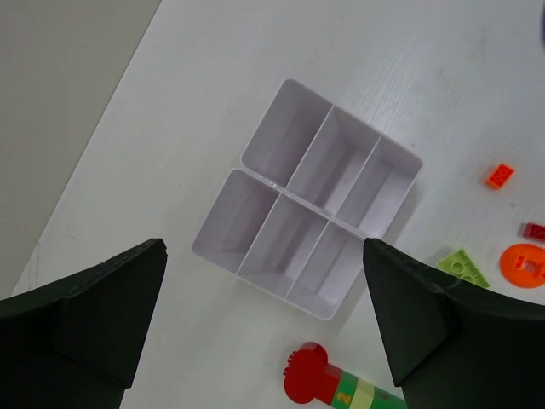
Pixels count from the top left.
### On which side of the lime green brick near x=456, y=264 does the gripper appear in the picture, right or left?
left

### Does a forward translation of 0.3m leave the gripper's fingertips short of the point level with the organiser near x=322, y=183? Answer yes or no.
no

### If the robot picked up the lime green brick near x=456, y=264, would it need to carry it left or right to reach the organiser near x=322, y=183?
left

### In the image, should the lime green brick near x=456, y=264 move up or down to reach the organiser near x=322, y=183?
up

